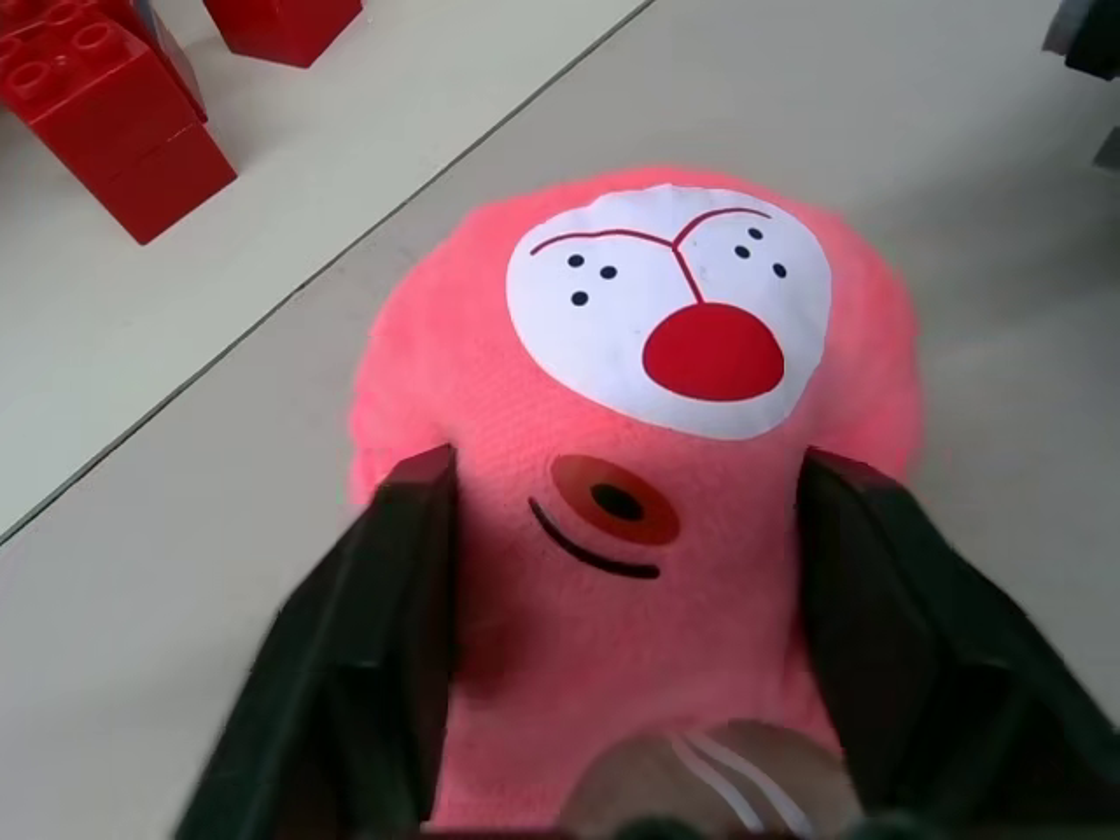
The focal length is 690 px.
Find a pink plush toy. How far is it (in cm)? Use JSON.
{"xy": [632, 349], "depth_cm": 8.4}
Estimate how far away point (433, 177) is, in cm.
16.5
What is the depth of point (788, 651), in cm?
8.9
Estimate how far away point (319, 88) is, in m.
0.187
